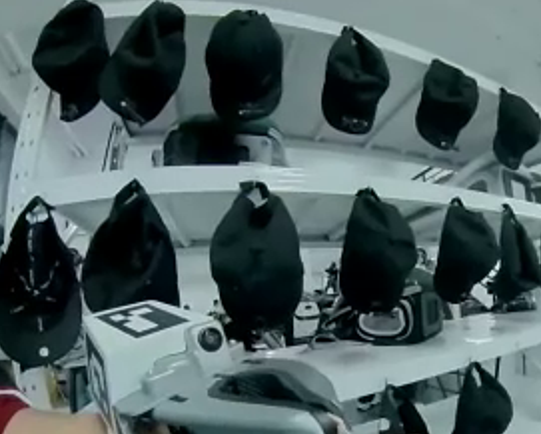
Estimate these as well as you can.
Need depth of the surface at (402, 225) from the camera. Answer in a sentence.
The camera depth at the surface at (402, 225) is 20.6 inches.

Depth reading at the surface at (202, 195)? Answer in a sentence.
The surface at (202, 195) has a depth from the camera of 24.4 inches.

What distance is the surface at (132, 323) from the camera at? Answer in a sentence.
The range from the camera to the surface at (132, 323) is 8.4 inches.

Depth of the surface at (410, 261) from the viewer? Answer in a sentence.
The distance between the lens and the surface at (410, 261) is 20.0 inches.

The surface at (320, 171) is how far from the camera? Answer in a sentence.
The distance from the camera to the surface at (320, 171) is 25.2 inches.

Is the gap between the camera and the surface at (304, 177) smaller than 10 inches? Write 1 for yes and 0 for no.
0

